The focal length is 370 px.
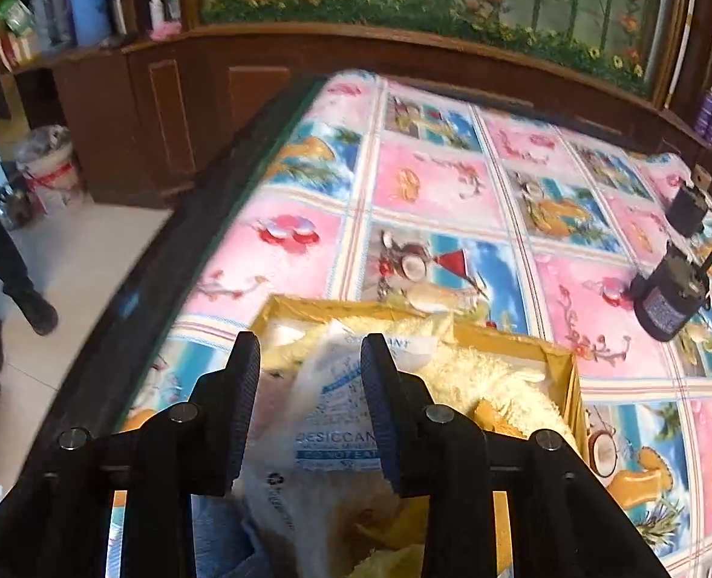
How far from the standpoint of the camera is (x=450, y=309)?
255mm

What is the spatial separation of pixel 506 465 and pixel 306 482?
0.083 m

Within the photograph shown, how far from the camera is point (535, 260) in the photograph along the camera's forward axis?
0.975ft

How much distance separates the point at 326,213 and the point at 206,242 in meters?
0.100

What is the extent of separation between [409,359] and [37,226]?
189.5 centimetres

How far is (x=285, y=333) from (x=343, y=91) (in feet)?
1.228

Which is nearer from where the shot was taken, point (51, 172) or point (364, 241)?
point (364, 241)

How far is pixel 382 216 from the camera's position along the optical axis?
0.311 meters

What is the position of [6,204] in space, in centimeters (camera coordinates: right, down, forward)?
(-165.3, -36.9, 115.6)

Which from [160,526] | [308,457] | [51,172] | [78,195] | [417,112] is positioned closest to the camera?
[160,526]

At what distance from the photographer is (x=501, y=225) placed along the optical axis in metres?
0.324

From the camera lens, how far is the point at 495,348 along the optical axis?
0.195m

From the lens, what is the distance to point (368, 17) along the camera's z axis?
3.205 feet

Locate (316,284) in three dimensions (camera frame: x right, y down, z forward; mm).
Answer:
(-27, -3, 255)

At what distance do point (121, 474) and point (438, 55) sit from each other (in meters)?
1.253

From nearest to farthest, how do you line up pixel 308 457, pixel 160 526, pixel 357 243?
pixel 160 526 < pixel 308 457 < pixel 357 243

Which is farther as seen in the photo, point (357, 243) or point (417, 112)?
point (417, 112)

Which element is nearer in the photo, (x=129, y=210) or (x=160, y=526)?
(x=160, y=526)

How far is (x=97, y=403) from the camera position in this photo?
17.5 cm

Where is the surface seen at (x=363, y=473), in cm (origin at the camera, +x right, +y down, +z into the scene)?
(0.5, 7.1, 13.2)

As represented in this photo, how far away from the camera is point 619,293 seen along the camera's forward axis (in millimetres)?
281

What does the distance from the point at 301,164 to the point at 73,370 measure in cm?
26.6

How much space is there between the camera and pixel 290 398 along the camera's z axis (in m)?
0.159
